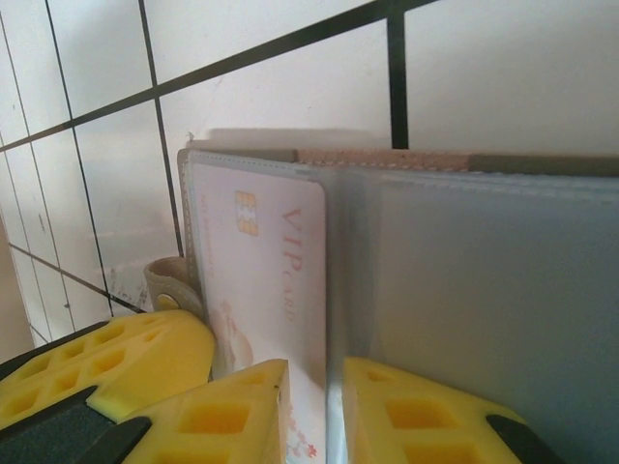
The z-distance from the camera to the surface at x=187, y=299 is 13.0 centimetres.
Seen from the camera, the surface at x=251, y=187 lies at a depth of 9.5 centimetres.
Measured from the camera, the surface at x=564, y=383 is 6.0 centimetres away.
